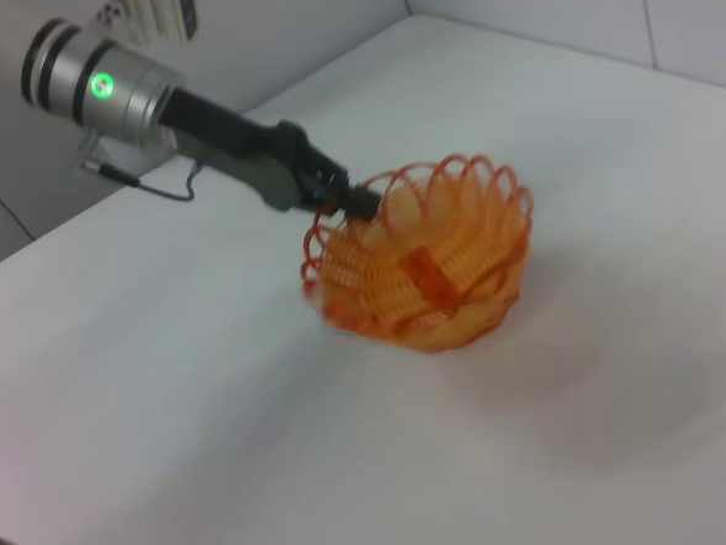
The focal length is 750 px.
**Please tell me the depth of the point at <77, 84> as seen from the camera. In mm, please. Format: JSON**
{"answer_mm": 399}

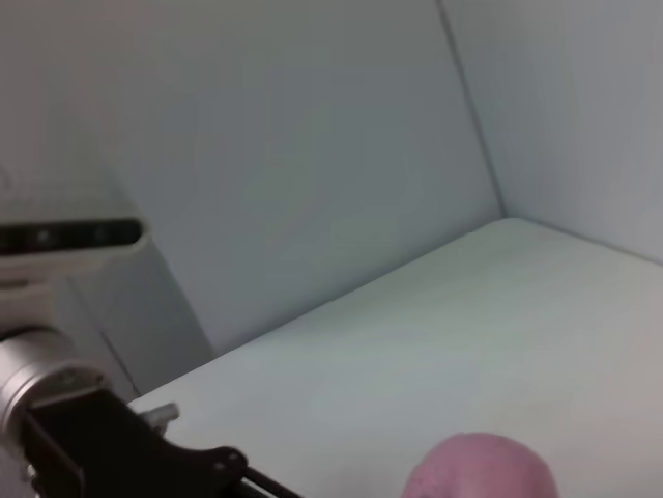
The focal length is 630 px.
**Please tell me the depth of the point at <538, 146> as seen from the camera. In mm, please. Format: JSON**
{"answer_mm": 654}

